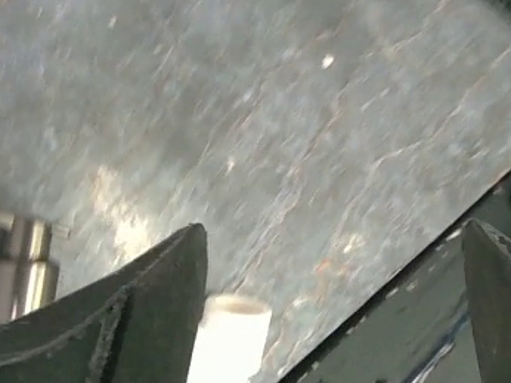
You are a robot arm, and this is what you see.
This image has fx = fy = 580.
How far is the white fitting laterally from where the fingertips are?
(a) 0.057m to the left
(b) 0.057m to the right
a
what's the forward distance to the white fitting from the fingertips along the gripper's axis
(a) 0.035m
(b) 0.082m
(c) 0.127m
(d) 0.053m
d
